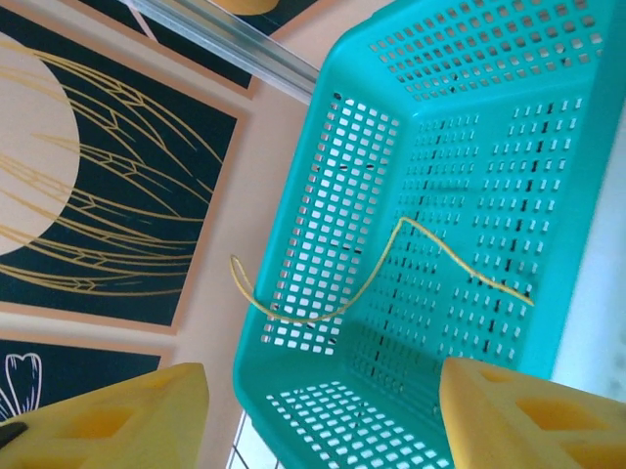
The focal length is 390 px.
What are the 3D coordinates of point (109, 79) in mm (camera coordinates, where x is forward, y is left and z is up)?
(460, 245, 191)

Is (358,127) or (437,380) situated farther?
(358,127)

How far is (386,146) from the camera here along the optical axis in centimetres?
39.5

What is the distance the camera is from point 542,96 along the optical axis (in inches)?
11.41

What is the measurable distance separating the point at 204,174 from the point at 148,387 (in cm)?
48.7

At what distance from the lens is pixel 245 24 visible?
0.500 meters

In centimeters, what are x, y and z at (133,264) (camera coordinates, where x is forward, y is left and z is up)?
(50.2, 23.4, -3.4)

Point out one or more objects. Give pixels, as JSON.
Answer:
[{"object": "yellow cable", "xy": [381, 258]}]

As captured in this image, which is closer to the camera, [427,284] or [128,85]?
[427,284]

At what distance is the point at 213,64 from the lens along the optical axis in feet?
1.706

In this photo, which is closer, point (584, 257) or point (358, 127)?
point (584, 257)

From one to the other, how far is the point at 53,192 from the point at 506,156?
0.478 m

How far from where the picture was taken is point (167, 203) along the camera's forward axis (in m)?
0.515

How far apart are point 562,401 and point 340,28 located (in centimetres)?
46.8

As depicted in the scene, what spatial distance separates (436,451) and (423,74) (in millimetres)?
308

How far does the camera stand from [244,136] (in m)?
0.555

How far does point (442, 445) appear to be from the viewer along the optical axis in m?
0.274

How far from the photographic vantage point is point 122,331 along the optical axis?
19.88 inches
